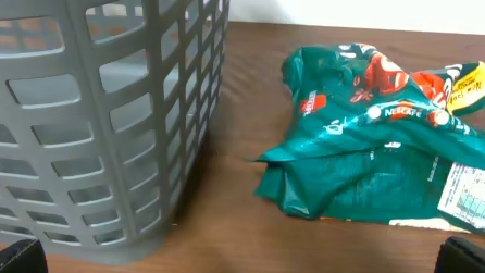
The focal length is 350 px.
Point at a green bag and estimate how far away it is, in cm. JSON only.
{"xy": [382, 160], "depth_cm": 24.9}
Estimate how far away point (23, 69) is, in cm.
12.4
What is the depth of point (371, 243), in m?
0.276
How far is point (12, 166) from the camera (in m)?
0.180
